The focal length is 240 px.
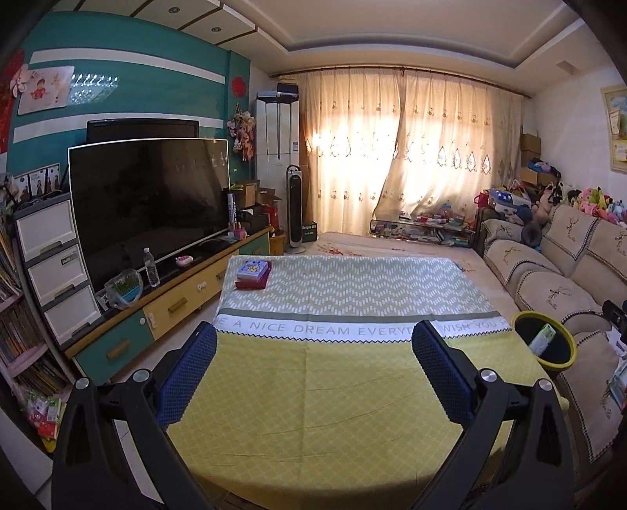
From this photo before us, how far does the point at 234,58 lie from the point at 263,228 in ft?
6.583

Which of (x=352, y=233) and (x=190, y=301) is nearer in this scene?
(x=190, y=301)

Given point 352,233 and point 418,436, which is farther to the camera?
point 352,233

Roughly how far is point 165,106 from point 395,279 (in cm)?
205.7

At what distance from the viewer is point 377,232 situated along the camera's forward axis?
279.4 centimetres

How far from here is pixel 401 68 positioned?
2.118 metres

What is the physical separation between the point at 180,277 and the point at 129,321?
455 mm

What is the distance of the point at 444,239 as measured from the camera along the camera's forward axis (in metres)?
2.427

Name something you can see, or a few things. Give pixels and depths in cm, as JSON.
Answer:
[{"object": "tabletop", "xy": [313, 392], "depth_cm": 28.1}]

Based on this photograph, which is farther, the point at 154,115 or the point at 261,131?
the point at 261,131

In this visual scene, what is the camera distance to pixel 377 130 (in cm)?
257.2

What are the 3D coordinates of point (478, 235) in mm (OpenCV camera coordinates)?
(1875, -263, 2228)

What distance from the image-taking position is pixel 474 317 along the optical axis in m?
0.406

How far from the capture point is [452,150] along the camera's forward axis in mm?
2356

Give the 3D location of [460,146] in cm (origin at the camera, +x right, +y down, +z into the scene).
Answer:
(181.4, -136.8, 229.1)

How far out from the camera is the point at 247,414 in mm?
242

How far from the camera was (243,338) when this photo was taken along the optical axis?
0.377m

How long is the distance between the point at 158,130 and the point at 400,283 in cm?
178.7
